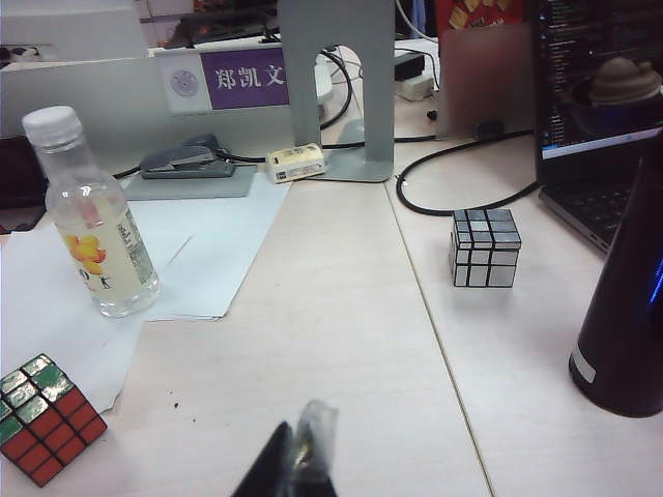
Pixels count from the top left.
Q: What is the distance between the camera and the bottle? [centimetres] Just the number.
A: 41.4
Q: Report the longest visible dimension of the bottle. [centimetres] Just the number.
A: 20.3
